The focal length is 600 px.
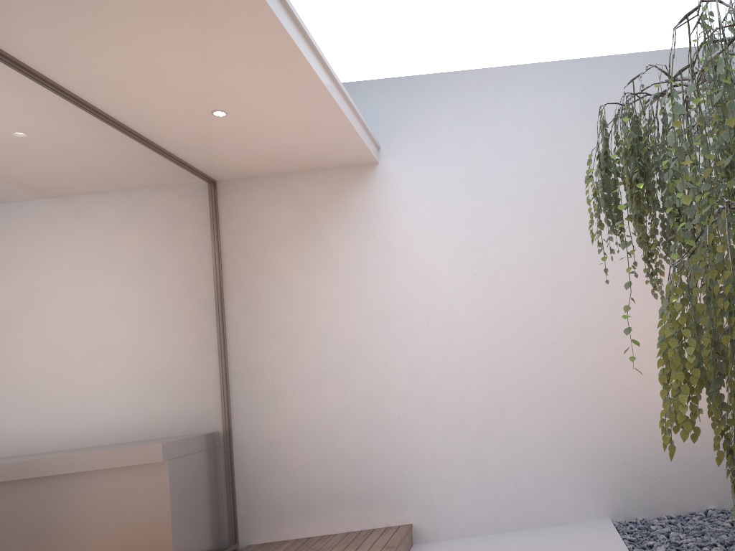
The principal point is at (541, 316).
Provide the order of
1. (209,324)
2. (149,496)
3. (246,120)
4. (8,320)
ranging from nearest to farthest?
(8,320) → (149,496) → (246,120) → (209,324)

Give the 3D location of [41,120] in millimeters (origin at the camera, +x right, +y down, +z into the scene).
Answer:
(-2162, -847, 2614)

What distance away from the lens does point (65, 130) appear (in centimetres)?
275

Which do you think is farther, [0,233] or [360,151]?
[360,151]

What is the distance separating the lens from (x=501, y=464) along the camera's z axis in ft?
13.2

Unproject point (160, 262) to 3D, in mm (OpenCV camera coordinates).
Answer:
(-2126, -300, 3394)

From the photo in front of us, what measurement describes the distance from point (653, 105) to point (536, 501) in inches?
112

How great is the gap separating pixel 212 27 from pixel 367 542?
284 cm

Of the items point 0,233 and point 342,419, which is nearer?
point 0,233

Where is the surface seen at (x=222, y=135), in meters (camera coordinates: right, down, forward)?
(-1.82, -1.03, 3.46)

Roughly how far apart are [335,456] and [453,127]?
2.37 metres

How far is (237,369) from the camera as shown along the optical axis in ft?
13.3

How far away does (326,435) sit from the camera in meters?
4.02

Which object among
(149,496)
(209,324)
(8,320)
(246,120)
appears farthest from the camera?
(209,324)

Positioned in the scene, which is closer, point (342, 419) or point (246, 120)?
point (246, 120)

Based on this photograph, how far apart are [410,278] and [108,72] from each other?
1974mm

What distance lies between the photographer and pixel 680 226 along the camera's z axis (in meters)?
1.29

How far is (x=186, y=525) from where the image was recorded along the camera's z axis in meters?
3.39

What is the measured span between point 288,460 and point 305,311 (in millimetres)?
996

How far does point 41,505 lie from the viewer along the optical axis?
7.90 ft

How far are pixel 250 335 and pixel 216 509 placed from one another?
3.65ft

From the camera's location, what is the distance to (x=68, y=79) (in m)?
2.70

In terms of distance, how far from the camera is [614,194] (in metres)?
2.31
